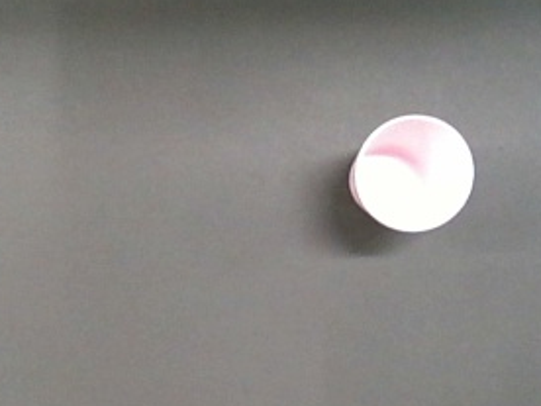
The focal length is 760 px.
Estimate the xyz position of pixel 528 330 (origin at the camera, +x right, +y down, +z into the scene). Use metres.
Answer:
(0.193, 0.098, 0.600)

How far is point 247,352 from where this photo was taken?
1.909ft

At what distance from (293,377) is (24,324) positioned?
0.213 metres

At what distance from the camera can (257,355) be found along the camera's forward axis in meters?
0.582

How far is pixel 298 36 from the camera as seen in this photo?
0.597 m

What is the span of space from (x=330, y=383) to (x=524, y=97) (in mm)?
261

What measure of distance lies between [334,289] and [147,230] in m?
0.150

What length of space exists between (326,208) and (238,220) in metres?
0.068

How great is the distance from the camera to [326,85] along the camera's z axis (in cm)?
59.6

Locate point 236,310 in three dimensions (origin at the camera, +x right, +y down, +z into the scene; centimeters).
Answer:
(-2.7, 8.3, 58.2)

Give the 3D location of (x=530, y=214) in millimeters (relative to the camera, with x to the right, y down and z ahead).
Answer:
(193, 10, 604)

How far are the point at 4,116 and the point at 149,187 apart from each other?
0.126m

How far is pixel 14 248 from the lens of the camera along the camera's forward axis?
1.873ft

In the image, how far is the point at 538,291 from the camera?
60.2cm

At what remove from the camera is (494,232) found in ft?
1.974

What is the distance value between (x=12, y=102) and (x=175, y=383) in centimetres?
25.2

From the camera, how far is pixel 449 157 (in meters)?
0.535

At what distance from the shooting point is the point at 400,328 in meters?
0.592
